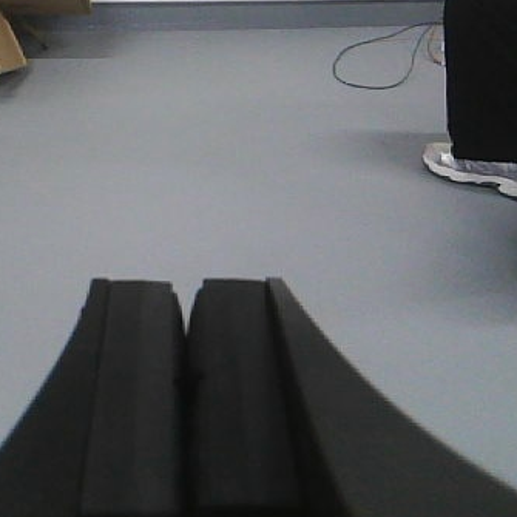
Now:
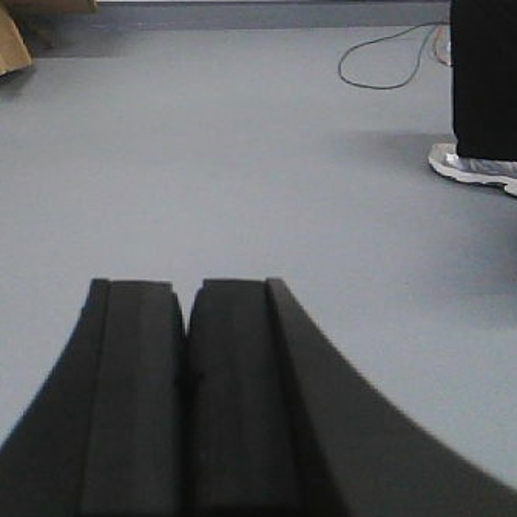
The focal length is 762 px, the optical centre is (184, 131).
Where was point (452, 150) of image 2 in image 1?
[447, 150]
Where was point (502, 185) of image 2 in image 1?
[496, 185]
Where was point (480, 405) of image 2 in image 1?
[475, 403]
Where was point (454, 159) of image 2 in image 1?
[449, 159]
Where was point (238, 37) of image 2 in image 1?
[233, 38]
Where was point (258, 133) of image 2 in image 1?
[253, 133]
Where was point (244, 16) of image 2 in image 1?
[239, 16]
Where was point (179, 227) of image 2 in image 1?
[175, 227]
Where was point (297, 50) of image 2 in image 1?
[291, 50]
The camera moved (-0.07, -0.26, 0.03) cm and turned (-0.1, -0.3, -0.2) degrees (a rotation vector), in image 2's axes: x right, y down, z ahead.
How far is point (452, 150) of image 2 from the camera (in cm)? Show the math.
Same point in image 1: (447, 150)
Lens distortion: small
Without the rotation = (447, 150) rotated by (0.1, 0.3, 0.2) degrees = (451, 150)
Disparity in x = 451 - 452 = -1 px, too small to triangulate
Depth ≈ 183.9 cm
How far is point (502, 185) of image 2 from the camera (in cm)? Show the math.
Same point in image 1: (496, 185)
Lens distortion: small
Without the rotation = (496, 185) rotated by (0.1, 0.3, 0.2) degrees = (500, 185)
Disparity in x = 500 - 502 = -2 px, too small to triangulate
Depth ≈ 176.1 cm
